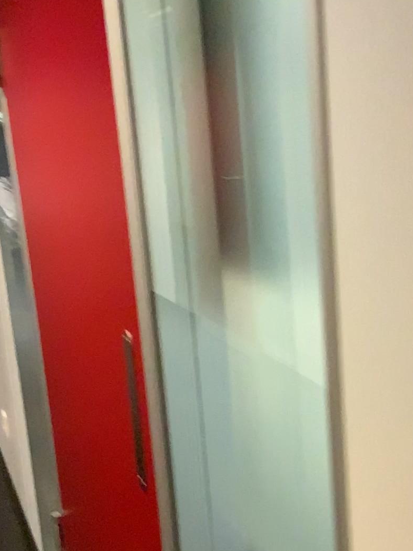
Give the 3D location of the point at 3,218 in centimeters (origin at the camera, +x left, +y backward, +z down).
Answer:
(64, -270, -18)

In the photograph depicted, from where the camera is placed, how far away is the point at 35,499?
2.60 m

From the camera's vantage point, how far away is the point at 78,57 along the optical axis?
3.83 ft

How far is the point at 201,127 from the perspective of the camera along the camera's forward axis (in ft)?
3.18

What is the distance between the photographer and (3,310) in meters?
2.86

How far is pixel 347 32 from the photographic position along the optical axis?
52cm

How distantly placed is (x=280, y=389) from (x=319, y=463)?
0.32ft

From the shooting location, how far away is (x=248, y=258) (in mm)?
982

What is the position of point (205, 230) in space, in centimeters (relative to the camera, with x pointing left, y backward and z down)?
(0, -99, -5)

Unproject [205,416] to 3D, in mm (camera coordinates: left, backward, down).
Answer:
(1, -1028, 173)

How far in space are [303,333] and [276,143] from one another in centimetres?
21

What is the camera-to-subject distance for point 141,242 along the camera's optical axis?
103cm

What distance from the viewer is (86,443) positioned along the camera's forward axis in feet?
5.06

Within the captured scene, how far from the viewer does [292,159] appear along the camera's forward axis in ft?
2.88
